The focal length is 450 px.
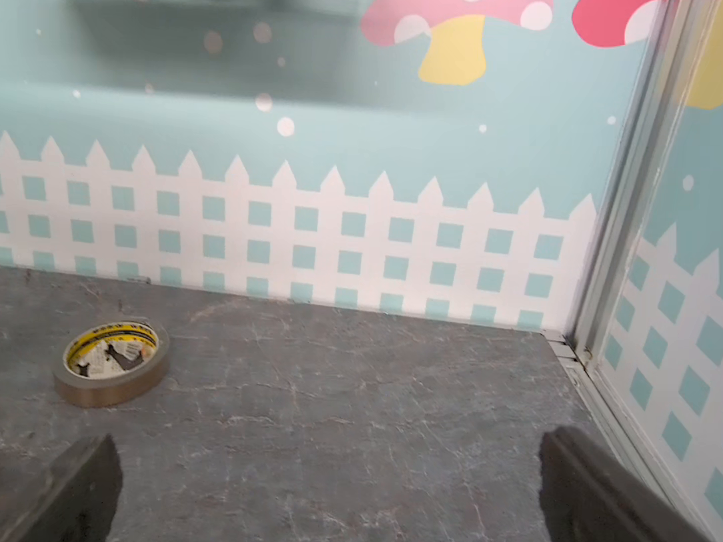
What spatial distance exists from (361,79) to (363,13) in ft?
0.220

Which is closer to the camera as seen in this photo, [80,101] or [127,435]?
[127,435]

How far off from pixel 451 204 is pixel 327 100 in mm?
195

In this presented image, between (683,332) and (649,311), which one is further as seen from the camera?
(649,311)

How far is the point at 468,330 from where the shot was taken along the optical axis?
0.572m

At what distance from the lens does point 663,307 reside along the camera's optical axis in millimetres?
481

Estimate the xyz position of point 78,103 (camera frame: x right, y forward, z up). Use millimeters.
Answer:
(-352, 510, 194)

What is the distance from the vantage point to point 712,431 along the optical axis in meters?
0.419

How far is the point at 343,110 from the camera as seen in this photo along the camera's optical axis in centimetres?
51.8

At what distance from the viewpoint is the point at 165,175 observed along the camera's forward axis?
0.550 metres

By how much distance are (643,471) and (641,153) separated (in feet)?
0.971

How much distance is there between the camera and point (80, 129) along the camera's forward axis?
1.716ft

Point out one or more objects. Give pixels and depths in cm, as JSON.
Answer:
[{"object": "shallow round dish", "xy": [111, 364], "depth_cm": 41.1}]

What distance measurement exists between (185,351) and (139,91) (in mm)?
297

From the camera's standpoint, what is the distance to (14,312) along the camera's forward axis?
481 mm

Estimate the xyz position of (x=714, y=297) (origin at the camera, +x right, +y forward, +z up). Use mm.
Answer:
(303, 417, -17)

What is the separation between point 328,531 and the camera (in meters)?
0.332

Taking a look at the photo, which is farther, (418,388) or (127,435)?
(418,388)
